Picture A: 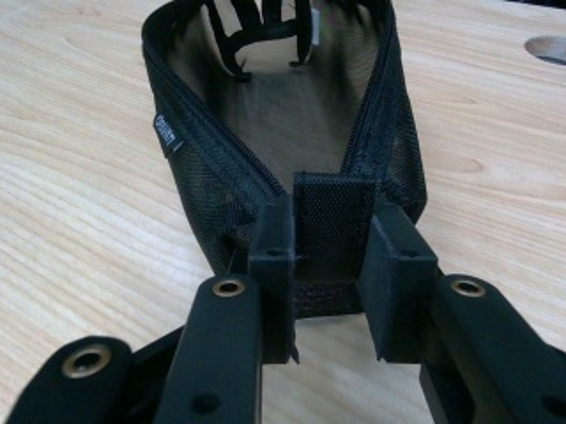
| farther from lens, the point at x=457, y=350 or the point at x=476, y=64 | the point at x=476, y=64 |
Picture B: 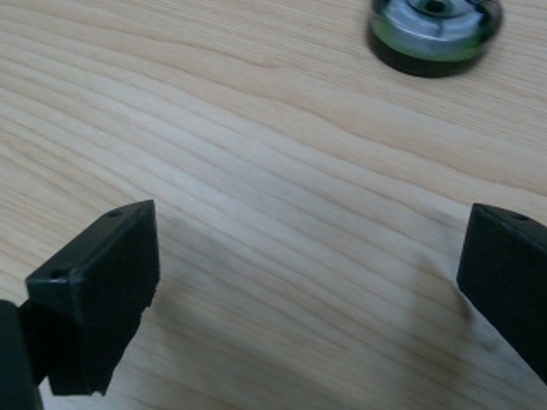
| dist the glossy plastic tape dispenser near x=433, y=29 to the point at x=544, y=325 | 0.108 m |
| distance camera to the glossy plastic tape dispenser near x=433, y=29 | 0.134 m |
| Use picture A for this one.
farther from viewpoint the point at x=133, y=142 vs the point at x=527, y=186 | the point at x=133, y=142 |
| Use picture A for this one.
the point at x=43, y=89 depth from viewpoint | 0.282 m |
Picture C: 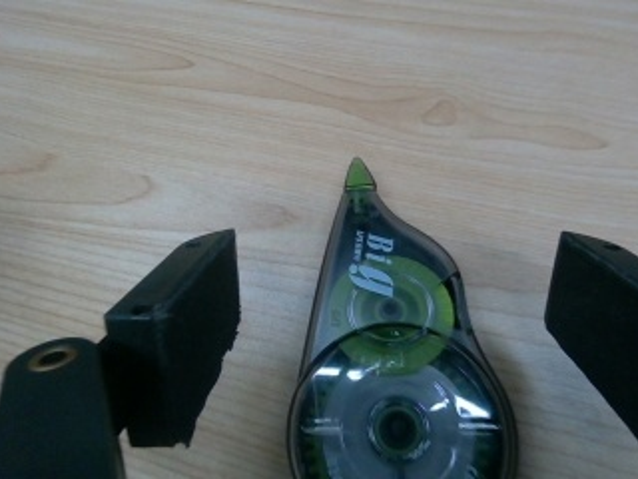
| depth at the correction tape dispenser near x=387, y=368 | 0.098 m |
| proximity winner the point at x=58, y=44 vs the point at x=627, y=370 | the point at x=627, y=370 |
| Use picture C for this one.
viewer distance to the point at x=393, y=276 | 0.110 m |
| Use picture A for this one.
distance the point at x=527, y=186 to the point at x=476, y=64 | 0.131 m |
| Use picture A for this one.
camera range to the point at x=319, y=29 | 0.252 m |
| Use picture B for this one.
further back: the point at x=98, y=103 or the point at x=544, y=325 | the point at x=98, y=103 |
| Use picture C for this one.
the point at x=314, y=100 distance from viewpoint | 0.168 m |
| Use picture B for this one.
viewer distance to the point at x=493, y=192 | 0.117 m |
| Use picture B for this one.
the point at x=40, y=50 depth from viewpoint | 0.154 m |
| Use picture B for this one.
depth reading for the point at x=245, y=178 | 0.121 m |
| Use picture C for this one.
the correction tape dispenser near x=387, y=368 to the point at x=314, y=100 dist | 0.110 m |
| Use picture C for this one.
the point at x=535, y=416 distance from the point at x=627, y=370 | 0.038 m |
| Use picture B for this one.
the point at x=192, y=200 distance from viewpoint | 0.117 m |
